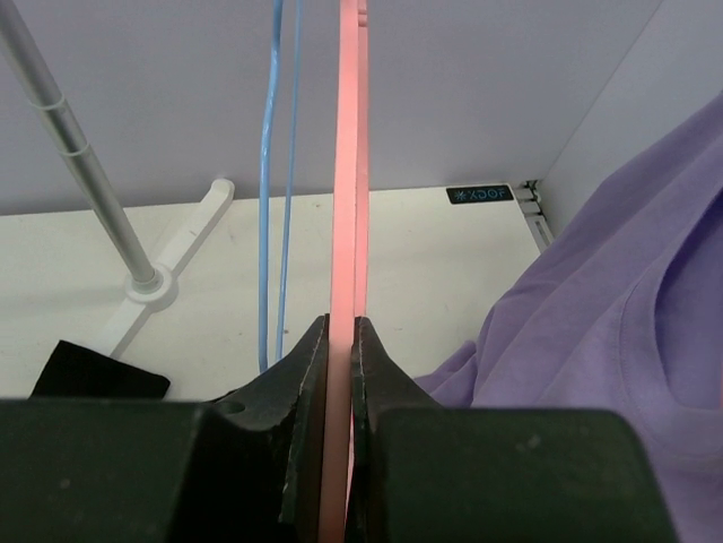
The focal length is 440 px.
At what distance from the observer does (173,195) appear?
64.5cm

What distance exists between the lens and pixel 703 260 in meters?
0.237

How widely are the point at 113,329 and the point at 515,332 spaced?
44.6cm

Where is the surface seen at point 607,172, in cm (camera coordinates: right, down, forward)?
(34.5, -14.8, 61.6)

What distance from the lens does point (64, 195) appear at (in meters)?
0.605

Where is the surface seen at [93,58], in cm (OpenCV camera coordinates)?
(-28.1, -23.0, 45.7)

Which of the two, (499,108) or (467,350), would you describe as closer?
(467,350)

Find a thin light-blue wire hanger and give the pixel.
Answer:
(264, 170)

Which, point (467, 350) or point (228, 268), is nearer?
point (467, 350)

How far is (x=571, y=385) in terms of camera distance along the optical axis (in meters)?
0.262

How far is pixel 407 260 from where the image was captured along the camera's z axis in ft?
2.086

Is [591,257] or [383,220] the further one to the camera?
[383,220]

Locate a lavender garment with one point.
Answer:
[610,294]

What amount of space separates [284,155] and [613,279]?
461 mm

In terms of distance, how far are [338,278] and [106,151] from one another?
22.03 inches

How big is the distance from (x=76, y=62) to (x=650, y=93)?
65.9cm

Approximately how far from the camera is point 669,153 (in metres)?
0.309

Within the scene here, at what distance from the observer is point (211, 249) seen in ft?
1.994

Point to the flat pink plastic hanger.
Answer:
(348, 170)

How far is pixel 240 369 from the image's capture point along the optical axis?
528 millimetres
